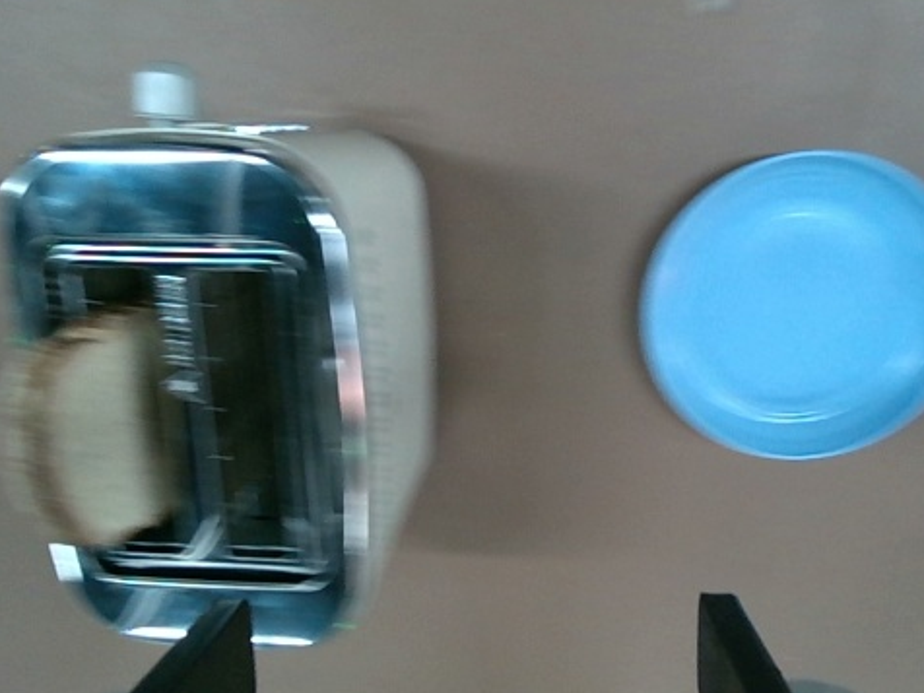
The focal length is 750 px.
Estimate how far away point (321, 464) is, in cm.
34.1
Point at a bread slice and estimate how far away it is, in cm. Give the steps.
Location: (84, 461)
Edges: (71, 324), (96, 544)
Apparent size = √((96 − 71)² + (544 − 324)²) = 221 px
Real size ≈ 9.6 cm
Distance = focal length × real size ÷ apparent size = 750 × 9.6 ÷ 221 = 32.6 cm
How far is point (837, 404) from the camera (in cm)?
49.4
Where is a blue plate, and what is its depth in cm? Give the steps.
Location: (808, 311)
Edges: (808, 152), (808, 457)
Apparent size = 457 − 152 = 305 px
Real size ≈ 19.7 cm
Distance = focal length × real size ÷ apparent size = 750 × 19.7 ÷ 305 = 48.4 cm
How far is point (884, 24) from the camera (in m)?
0.439
